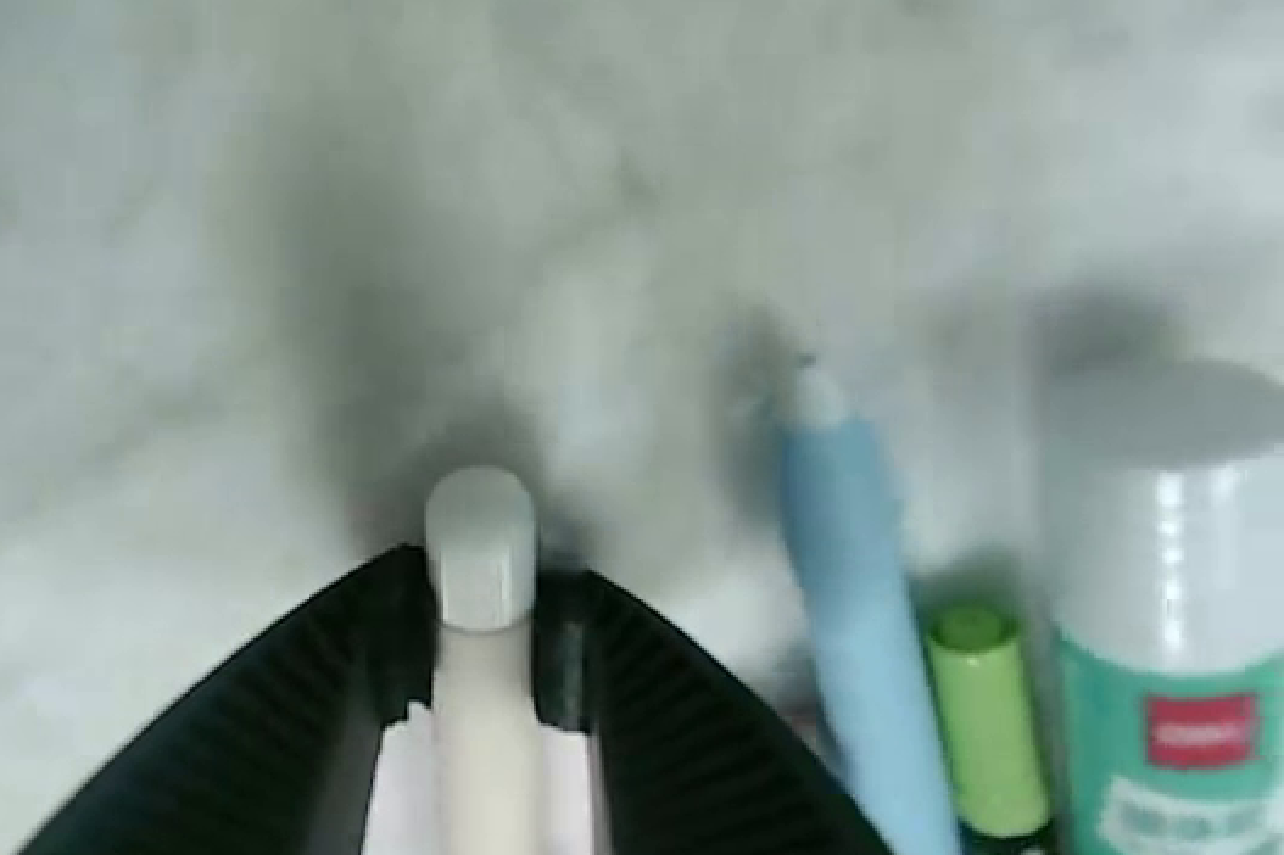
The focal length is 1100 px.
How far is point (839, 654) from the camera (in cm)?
13.9
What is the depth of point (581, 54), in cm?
11.1
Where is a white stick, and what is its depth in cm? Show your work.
Location: (481, 785)
Opposite edges: (438, 736), (540, 731)
Apparent size = √((540 − 438)² + (736 − 731)²) = 102 px
Real size ≈ 1.3 cm
Depth = focal length × real size ÷ apparent size = 1100 × 1.3 ÷ 102 = 14.0 cm
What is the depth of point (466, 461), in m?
0.136
